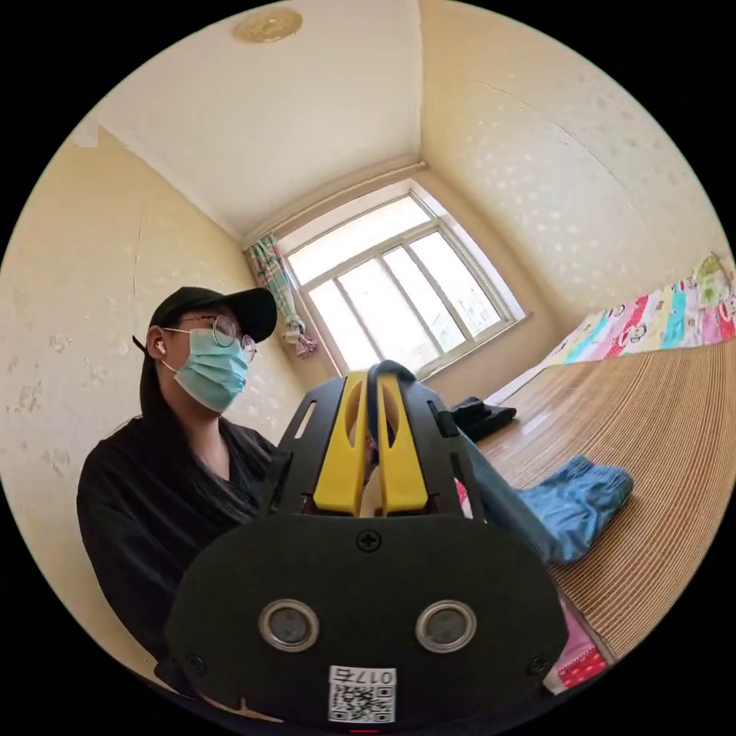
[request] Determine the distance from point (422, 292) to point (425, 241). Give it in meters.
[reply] 0.63
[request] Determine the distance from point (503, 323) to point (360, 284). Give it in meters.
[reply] 1.38
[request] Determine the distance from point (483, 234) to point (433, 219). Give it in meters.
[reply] 0.59
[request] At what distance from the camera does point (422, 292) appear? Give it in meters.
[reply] 1.85
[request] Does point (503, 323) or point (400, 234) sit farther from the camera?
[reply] point (400, 234)
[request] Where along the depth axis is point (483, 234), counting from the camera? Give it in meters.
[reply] 1.58
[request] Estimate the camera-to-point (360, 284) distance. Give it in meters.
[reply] 1.97
